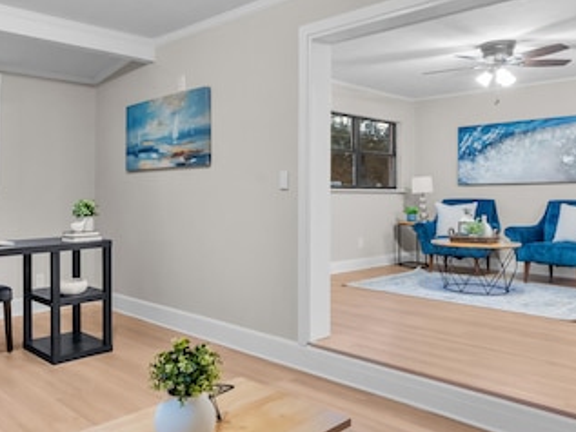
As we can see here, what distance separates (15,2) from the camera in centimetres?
361

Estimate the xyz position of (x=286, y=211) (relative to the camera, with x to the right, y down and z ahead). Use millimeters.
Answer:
(-26, -39, 3736)

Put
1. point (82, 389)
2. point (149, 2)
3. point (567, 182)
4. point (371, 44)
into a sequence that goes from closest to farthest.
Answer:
point (82, 389), point (149, 2), point (371, 44), point (567, 182)

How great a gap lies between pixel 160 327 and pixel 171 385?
315 centimetres

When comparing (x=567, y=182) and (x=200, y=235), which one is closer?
(x=200, y=235)

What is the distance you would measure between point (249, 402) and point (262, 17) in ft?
9.10

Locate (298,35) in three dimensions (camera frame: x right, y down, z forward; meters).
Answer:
(0.06, -1.22, 3.58)

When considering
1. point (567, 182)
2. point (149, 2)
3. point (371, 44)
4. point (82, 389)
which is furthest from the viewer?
point (567, 182)

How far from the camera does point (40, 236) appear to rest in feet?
16.2

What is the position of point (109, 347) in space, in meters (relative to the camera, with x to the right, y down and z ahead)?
(-1.29, 0.94, 3.86)

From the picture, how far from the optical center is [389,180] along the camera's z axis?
819cm

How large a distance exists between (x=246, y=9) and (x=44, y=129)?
2.39m

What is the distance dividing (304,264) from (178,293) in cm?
142

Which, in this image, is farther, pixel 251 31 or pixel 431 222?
pixel 431 222

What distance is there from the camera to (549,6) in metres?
4.21

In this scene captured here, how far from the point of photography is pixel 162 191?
15.3 ft

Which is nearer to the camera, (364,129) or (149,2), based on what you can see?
(149,2)

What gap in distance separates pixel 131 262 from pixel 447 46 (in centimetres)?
369

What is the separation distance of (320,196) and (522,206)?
4.79m

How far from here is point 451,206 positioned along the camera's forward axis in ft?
25.1

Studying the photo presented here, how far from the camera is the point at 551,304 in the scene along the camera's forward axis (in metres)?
5.51

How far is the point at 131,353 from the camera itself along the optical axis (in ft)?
12.7

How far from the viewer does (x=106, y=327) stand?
3.89 meters
